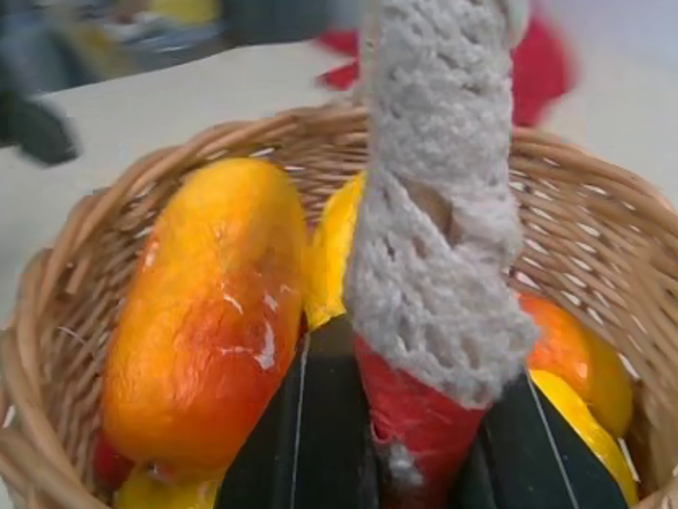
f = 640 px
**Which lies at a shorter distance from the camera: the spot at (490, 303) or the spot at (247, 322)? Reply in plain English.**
That would be the spot at (490, 303).

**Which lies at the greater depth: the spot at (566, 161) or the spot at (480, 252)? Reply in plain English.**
The spot at (566, 161), it's more distant.

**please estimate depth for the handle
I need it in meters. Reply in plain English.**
It's roughly 0.062 meters from the lens.

